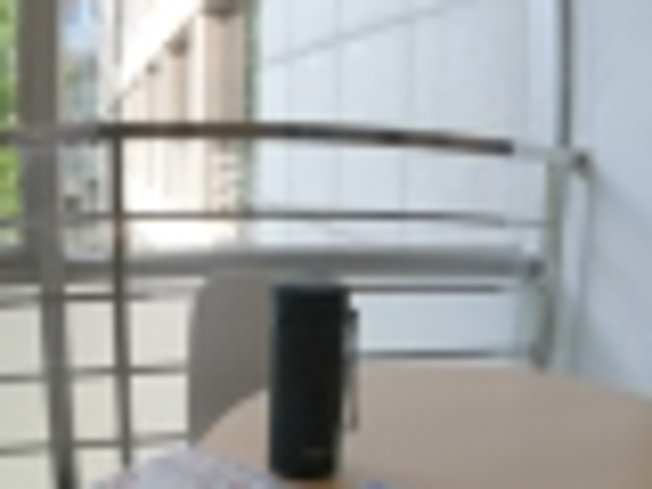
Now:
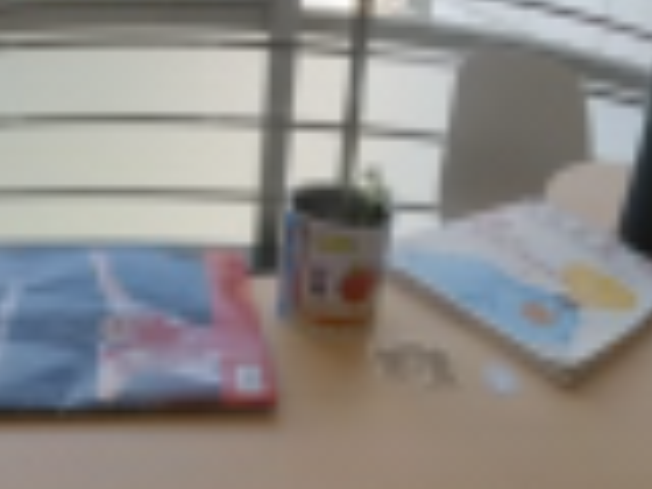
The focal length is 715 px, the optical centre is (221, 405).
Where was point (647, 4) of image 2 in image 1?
[414, 183]
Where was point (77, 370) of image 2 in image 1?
out of view
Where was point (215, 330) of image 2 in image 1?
out of view
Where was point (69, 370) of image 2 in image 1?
out of view
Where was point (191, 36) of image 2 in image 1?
out of view
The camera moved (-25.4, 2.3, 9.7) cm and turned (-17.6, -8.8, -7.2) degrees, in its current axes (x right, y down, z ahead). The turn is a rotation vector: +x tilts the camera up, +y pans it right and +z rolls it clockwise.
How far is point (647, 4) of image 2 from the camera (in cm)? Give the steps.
Match in image 1: (414, 183)
Lens distortion: too large to triangulate
Estimated depth ≈ 154.0 cm
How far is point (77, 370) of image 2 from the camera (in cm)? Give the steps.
Match in image 1: out of view, so can't triangulate
Estimated depth ≈ 44.1 cm
